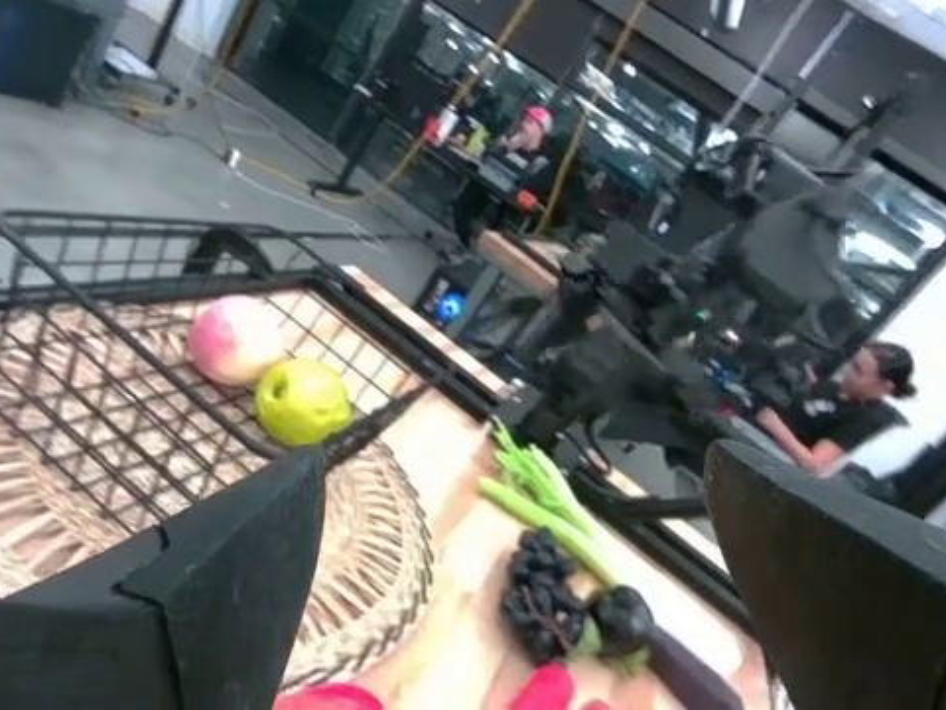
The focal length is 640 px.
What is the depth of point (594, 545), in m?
0.659
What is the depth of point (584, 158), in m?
4.463
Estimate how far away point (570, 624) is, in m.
0.511
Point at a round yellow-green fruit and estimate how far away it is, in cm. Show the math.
Pixel: (300, 393)
Opposite edges: (257, 402), (349, 402)
Span in pixels = 349 - 257 = 92 px
Actual span ≈ 7.3 cm
Depth = focal length * actual span / span in pixels = 640 * 7.3 / 92 = 50.8 cm
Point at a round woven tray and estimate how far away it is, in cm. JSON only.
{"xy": [6, 521], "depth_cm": 34.1}
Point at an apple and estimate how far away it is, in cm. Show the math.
Pixel: (235, 332)
Opposite edges: (188, 341), (282, 341)
Span in pixels = 282 - 188 = 94 px
Actual span ≈ 7.5 cm
Depth = focal length * actual span / span in pixels = 640 * 7.5 / 94 = 51.1 cm
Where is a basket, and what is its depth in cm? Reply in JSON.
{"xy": [64, 423], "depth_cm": 41.2}
